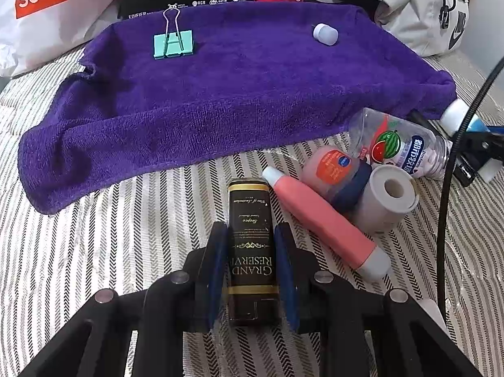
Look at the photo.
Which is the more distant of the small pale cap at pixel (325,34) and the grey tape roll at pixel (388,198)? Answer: The small pale cap.
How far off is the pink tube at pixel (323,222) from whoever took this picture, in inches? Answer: 4.7 inches.
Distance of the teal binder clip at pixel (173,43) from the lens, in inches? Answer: 8.9 inches.
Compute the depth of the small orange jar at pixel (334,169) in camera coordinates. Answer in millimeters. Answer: 132 millimeters.
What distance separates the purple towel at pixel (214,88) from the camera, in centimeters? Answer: 19.8 centimeters.
